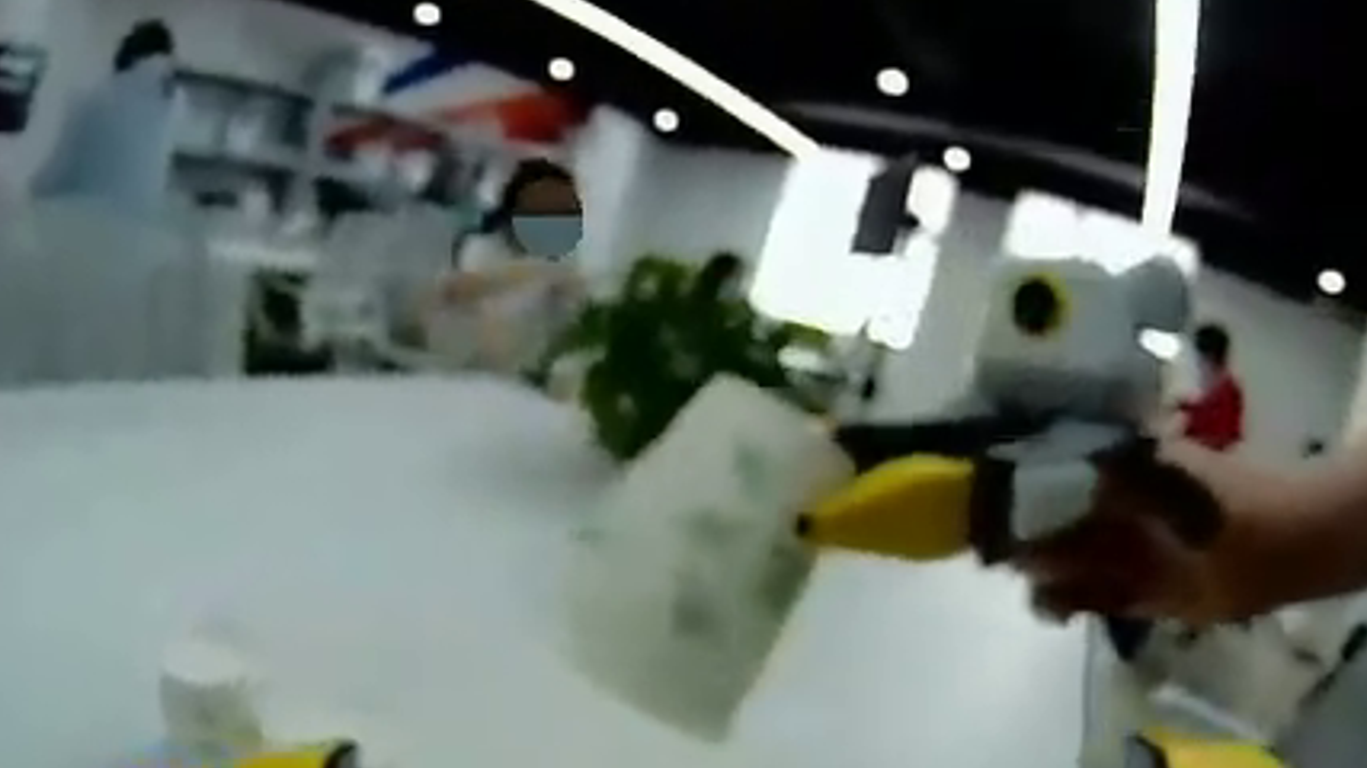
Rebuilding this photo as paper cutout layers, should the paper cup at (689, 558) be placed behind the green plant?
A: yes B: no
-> B: no
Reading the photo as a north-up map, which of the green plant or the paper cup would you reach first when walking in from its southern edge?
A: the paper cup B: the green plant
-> A: the paper cup
